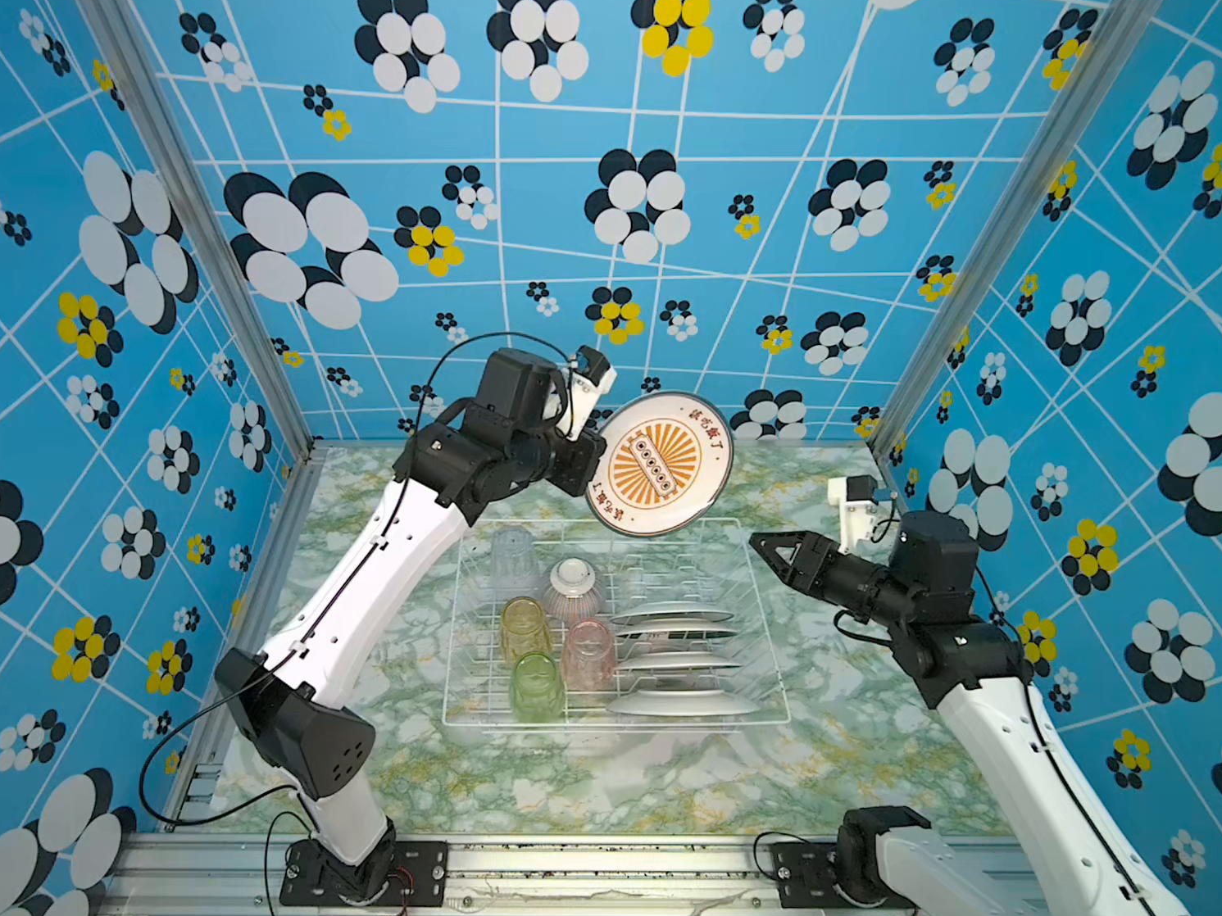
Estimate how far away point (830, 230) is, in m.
0.931
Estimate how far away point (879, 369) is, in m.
1.122
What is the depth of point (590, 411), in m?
0.631
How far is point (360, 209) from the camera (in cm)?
90.6
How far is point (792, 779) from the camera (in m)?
0.824
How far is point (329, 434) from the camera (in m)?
1.252
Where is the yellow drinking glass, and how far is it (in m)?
(523, 623), 0.936 m
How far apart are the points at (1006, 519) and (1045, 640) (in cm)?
18.2
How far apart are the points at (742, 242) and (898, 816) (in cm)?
80.3
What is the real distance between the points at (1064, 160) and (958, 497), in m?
0.505
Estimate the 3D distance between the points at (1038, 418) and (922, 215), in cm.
34.3
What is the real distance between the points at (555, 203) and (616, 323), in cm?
23.4
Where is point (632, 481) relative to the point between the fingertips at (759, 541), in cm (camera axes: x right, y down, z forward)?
-15.3, -7.4, 2.4
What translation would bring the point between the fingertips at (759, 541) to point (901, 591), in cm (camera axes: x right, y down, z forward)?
9.4, 4.0, -14.2
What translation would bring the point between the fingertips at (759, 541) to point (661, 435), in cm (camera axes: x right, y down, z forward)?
-12.0, -13.0, 0.2
